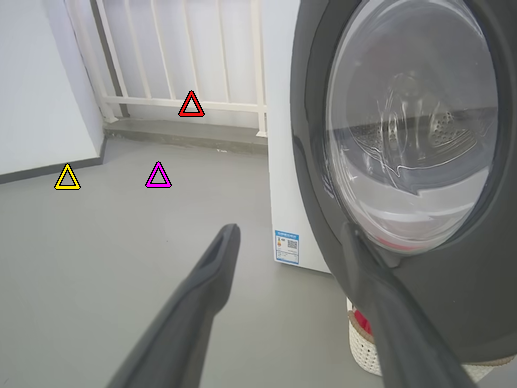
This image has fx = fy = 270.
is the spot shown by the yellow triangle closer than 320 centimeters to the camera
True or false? True
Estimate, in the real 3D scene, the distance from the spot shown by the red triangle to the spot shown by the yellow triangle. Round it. 73 centimeters
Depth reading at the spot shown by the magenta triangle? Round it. 135 centimeters
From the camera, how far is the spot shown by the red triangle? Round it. 152 centimeters
